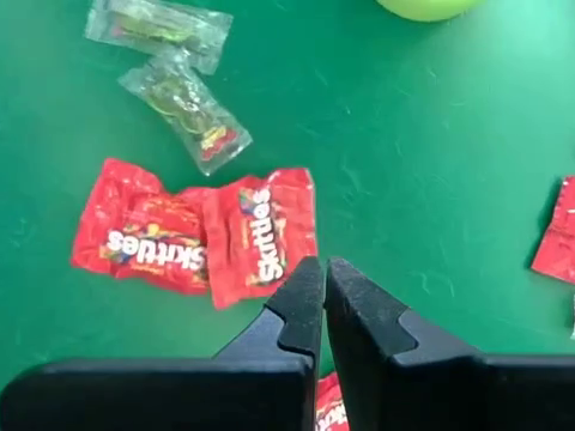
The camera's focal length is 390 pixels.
depth to the surface at (146,125) ... 23.8 centimeters
depth to the surface at (400,111) ... 27.0 centimeters
depth to the surface at (462,338) ... 28.7 centimeters
